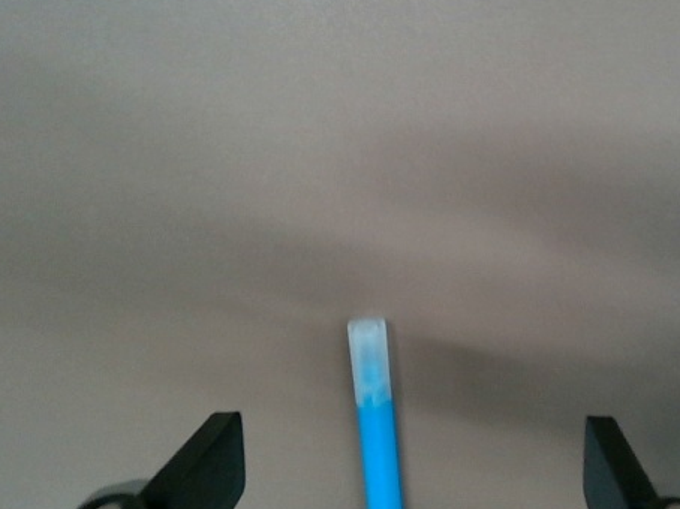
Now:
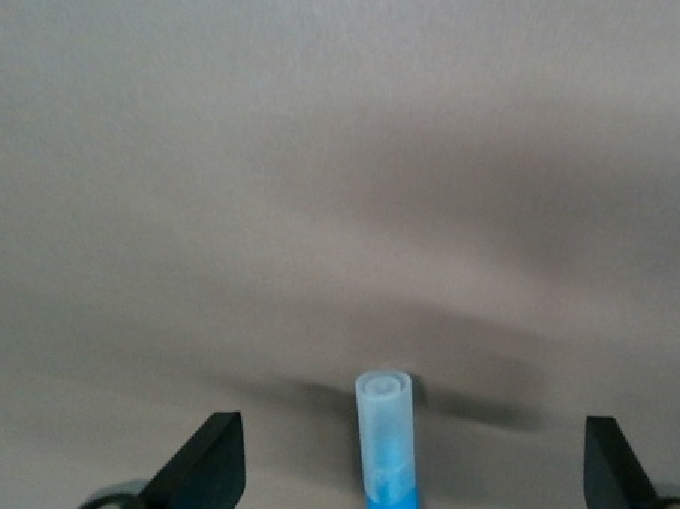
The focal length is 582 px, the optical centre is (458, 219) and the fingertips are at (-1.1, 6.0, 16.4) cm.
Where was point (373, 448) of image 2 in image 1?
[360, 369]
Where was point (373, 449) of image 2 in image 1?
[360, 370]
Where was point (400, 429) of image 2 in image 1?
[380, 358]
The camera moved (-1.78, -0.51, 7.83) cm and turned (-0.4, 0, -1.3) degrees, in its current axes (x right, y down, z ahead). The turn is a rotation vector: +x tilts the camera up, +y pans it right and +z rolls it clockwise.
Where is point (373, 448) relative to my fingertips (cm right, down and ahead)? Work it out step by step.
Match in image 1: (360, 369)
Lens distortion: small
Without the rotation = (360, 369) rotated by (0.4, 0, 1.3) degrees = (357, 362)
Disparity in y = 362 - 448 = -86 px
Pixels from centre = 362 - 219 = 143 px
Depth = (focal length × move down - pixels from centre × move ahead) / disparity = (582 × (-0.51) - 143 × 7.83) / (-86) = (-296.82 - 1119.69) / (-86) = -1416.51 / (-86) = 16.5 cm
Right of the camera = (x - centre x) × depth / focal length = (373 - 458) × 16.5 / 582 = -2.4 cm
Down from the camera = (y - centre y) × depth / focal length = (448 - 219) × 16.5 / 582 = 6.5 cm
Offset = (right, down, depth) - fingertips = (-2.4, 6.5, 16.5) - (-1.1, 6.0, 16.4) = (-1.3, 0.5, 0.1) cm
Between the fingers? yes
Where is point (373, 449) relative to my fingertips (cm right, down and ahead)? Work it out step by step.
Match in image 1: (360, 370)
Lens distortion: small
Without the rotation = (360, 370) rotated by (0.4, 0, 1.3) degrees = (357, 363)
Disparity in y = 363 - 449 = -86 px
Pixels from centre = 363 - 219 = 144 px
Depth = (focal length × move down - pixels from centre × move ahead) / disparity = (582 × (-0.51) - 144 × 7.83) / (-86) = (-296.82 - 1127.52) / (-86) = -1424.34 / (-86) = 16.6 cm
Right of the camera = (x - centre x) × depth / focal length = (373 - 458) × 16.6 / 582 = -2.4 cm
Down from the camera = (y - centre y) × depth / focal length = (449 - 219) × 16.6 / 582 = 6.6 cm
Offset = (right, down, depth) - fingertips = (-2.4, 6.6, 16.6) - (-1.1, 6.0, 16.4) = (-1.3, 0.6, 0.2) cm
Between the fingers? yes
